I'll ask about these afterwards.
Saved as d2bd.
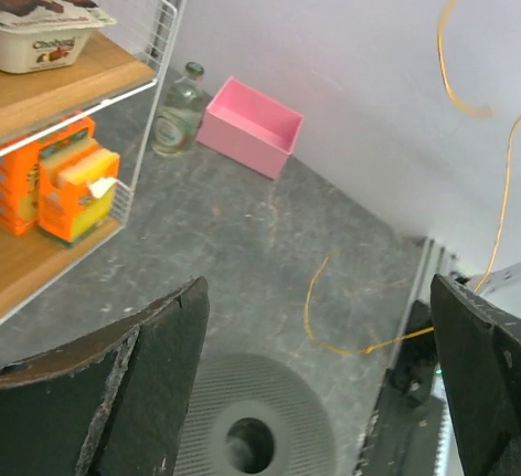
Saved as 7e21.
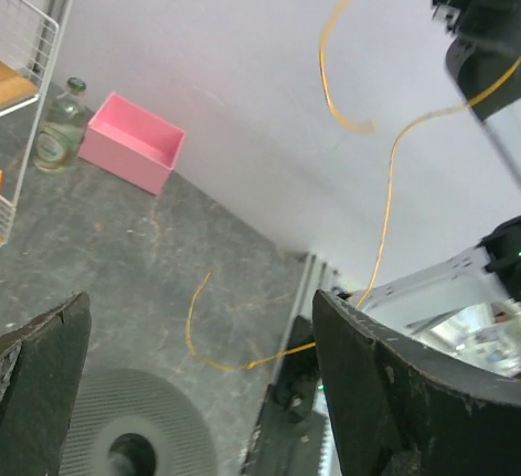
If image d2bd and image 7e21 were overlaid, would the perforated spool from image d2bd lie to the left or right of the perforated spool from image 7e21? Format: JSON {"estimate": "right"}
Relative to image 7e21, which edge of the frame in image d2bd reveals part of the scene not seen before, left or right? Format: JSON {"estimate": "left"}
